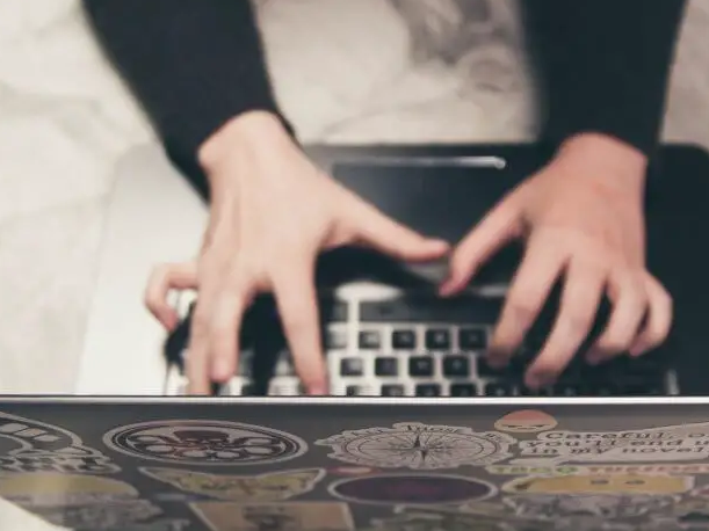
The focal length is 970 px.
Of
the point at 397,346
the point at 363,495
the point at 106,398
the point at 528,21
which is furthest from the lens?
the point at 528,21

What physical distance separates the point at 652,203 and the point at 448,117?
0.13 metres

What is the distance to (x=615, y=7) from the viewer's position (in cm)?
55

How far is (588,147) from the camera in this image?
52 cm

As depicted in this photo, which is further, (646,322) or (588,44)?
(588,44)

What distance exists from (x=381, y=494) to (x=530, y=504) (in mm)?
67

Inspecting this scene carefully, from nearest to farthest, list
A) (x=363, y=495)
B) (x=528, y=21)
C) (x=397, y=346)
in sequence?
(x=363, y=495) → (x=397, y=346) → (x=528, y=21)

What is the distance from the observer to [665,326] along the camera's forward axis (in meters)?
0.46

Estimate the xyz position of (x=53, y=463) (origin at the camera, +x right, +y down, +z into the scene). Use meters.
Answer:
(-0.11, 0.07, 0.35)

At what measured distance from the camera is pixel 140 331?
0.50 metres

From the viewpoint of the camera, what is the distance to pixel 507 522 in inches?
17.5

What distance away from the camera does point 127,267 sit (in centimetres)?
53

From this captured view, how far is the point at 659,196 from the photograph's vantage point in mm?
528

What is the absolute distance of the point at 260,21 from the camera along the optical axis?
614 mm

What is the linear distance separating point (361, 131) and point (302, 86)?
0.17 feet

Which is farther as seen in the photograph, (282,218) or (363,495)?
(282,218)

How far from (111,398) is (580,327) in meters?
0.25

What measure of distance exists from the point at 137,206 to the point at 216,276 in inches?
3.4

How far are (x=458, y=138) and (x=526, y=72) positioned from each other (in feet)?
0.21

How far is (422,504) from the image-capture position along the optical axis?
41cm

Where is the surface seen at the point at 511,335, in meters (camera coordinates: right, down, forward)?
(0.07, 0.03, 0.45)

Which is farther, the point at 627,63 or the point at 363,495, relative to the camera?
the point at 627,63

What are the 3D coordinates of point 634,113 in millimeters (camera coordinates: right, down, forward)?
(154, -84, 522)
